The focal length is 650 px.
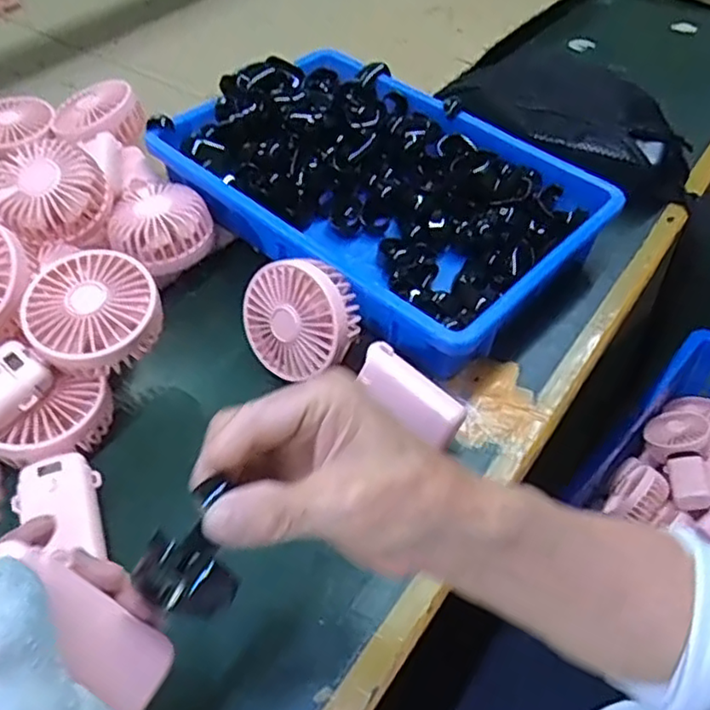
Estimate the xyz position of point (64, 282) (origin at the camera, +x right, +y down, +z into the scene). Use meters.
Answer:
(-0.199, -0.050, 0.443)

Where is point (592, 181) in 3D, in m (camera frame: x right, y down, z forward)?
(0.206, -0.151, 0.563)

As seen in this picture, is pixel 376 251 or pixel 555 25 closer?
pixel 376 251

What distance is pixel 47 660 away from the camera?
22.9 centimetres

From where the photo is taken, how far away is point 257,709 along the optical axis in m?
0.371

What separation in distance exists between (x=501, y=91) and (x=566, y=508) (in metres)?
0.461

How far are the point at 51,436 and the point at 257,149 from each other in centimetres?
30.3

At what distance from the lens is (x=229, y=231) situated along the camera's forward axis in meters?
0.594

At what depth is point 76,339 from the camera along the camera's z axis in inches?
16.56

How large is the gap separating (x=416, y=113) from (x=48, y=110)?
37.7cm

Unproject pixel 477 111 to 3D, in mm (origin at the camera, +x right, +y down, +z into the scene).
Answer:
(120, -238, 634)

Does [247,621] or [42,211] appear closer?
[247,621]

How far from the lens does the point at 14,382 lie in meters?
0.413

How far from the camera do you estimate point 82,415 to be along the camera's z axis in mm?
438

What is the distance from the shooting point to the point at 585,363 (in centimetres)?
50.6

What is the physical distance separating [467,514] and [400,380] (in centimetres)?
17.1

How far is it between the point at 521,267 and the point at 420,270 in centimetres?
8.3

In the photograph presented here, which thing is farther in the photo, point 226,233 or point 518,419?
point 226,233

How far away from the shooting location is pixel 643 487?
835mm

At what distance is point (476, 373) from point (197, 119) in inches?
13.63

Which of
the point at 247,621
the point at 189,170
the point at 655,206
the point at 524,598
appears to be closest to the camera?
the point at 524,598

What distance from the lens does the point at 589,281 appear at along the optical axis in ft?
1.904

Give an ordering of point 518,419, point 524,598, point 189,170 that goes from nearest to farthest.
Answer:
1. point 524,598
2. point 518,419
3. point 189,170
